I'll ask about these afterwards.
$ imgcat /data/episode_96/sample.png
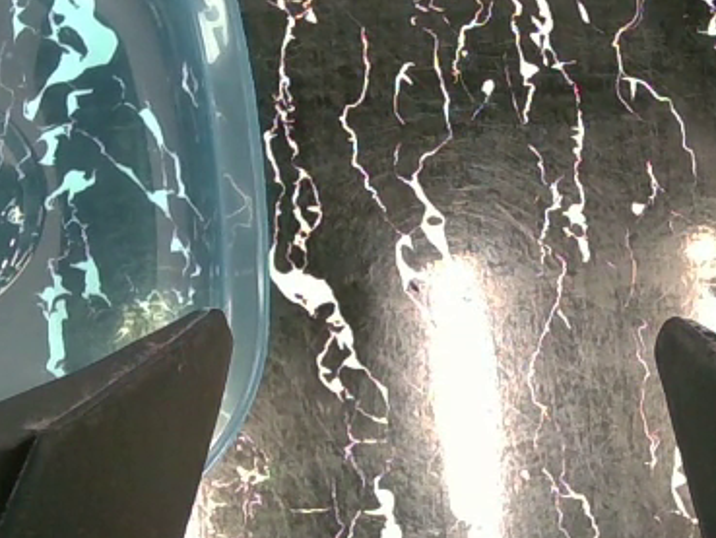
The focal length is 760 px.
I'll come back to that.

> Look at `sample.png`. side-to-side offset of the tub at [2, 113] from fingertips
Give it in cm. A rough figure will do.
left by 18
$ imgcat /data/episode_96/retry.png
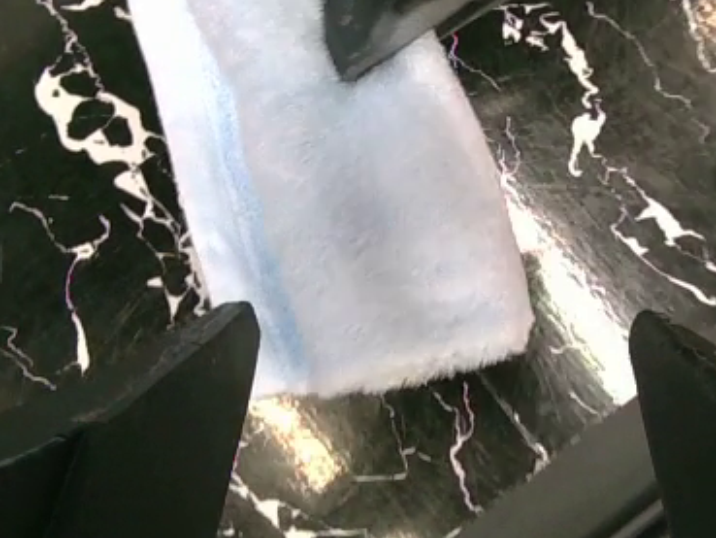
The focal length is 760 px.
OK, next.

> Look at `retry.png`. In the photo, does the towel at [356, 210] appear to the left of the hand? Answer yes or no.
yes
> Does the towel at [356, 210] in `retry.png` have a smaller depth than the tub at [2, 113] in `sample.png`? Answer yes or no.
yes
